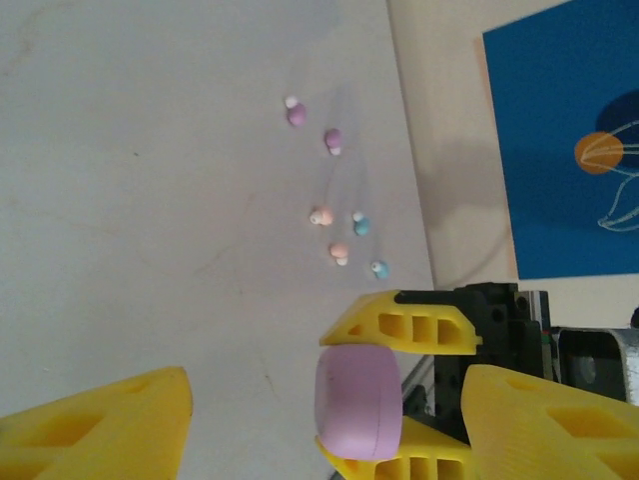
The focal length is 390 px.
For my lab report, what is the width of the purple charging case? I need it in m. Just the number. 0.033
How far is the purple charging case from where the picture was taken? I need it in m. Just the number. 0.142
